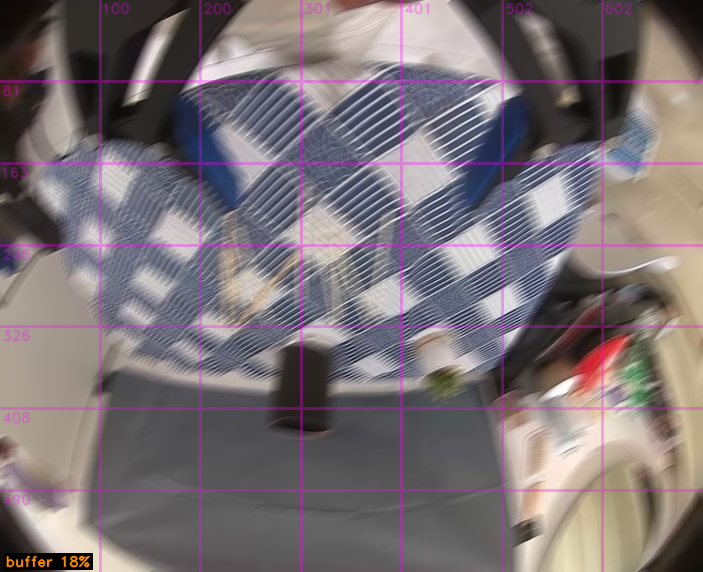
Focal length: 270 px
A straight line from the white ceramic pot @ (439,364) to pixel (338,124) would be 40.0 centimetres long.
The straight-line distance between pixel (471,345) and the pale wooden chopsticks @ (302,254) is 40.1 centimetres.
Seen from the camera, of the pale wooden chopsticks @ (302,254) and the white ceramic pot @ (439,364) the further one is the white ceramic pot.
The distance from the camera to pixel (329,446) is 54.5 centimetres.
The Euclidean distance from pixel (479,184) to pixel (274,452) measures 65.2 centimetres.
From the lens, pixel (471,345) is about 52.8 centimetres away.
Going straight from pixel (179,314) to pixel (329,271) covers 32.3 centimetres.
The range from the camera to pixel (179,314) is 44.8 centimetres.
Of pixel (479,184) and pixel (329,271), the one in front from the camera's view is pixel (479,184).
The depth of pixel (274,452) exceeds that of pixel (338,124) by 27.7 centimetres.
